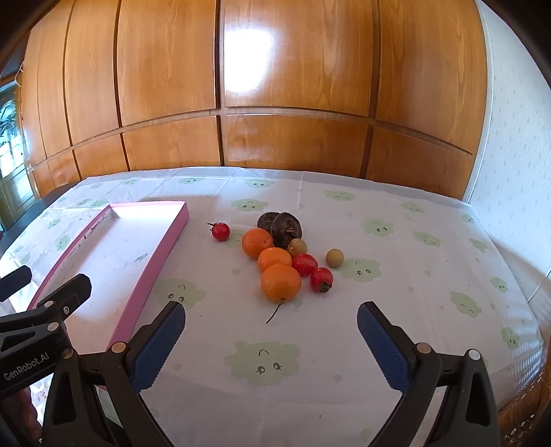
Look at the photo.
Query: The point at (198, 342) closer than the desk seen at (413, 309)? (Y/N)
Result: Y
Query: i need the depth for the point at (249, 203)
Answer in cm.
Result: 38.8 centimetres
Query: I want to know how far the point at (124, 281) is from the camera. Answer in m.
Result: 0.224 metres
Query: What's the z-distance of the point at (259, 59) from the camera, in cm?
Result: 36.7 centimetres
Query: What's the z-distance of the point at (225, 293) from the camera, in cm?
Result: 22.9 centimetres
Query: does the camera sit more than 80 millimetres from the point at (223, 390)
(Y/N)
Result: Y
